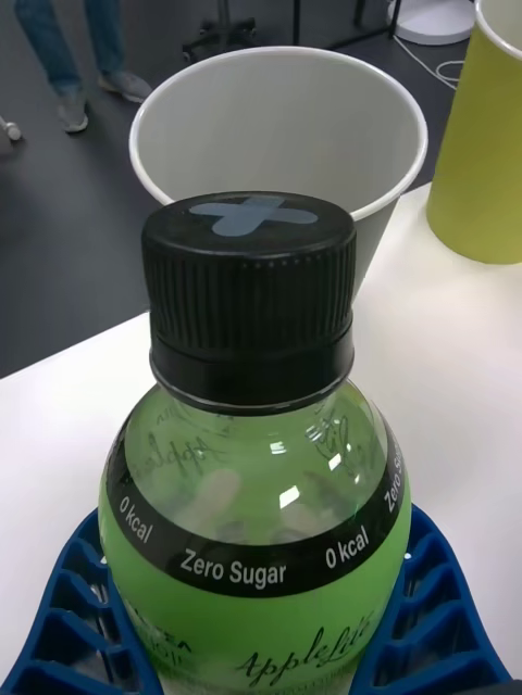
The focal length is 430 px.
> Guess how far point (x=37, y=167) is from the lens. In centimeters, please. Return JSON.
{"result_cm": 180.0}
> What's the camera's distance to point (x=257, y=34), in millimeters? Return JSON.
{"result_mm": 2137}
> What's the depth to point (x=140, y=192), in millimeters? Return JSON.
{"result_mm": 1703}
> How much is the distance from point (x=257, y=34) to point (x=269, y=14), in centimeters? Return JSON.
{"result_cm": 20.4}
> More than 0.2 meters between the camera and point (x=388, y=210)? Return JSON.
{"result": true}
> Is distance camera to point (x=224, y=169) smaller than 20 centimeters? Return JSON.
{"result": false}
